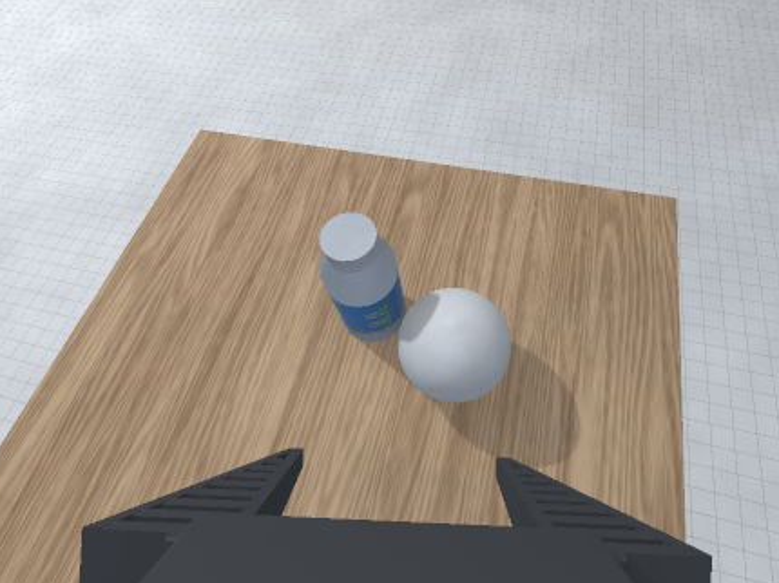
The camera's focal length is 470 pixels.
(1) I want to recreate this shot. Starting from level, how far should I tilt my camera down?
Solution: 63 deg
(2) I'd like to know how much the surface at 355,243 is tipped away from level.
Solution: 0 deg
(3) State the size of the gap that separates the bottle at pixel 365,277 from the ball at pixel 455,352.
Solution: 0.9 centimeters
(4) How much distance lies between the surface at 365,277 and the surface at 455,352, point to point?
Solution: 6.2 centimeters
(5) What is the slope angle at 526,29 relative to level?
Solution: 0 deg
